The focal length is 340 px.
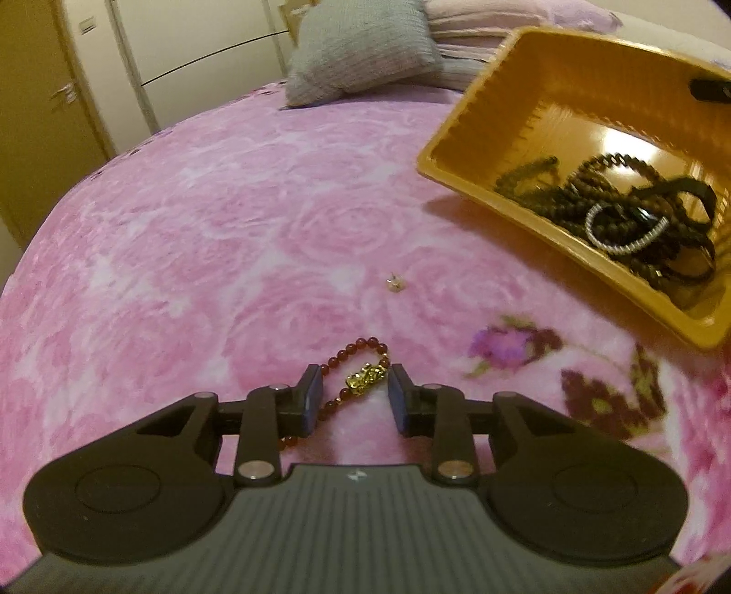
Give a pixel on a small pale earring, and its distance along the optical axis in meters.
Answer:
[394, 283], 0.221 meters

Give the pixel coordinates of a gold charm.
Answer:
(361, 379)

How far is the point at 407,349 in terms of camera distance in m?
0.176

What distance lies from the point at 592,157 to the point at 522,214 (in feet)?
0.382

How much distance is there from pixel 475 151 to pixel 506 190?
4.8 centimetres

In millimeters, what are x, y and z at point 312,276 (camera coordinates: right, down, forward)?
(-33, -9, 246)

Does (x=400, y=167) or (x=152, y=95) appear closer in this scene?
(x=400, y=167)

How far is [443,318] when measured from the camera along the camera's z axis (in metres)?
0.188

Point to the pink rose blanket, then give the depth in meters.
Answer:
(228, 237), 0.324 meters

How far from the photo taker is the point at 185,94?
1586 millimetres

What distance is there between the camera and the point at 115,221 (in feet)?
1.484

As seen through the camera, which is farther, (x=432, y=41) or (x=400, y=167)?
(x=432, y=41)

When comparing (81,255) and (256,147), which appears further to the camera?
(256,147)

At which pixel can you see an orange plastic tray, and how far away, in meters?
(474, 137), 0.277 meters

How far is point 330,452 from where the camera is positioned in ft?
0.452

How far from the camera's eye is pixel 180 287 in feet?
0.896

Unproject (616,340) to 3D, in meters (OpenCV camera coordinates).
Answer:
(0.141, 0.028, 0.145)

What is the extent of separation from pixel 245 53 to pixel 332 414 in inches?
87.39

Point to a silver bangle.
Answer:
(625, 228)

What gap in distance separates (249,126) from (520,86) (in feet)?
1.928

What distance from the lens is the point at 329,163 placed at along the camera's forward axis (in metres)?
0.415

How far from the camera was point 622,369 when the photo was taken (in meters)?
0.130
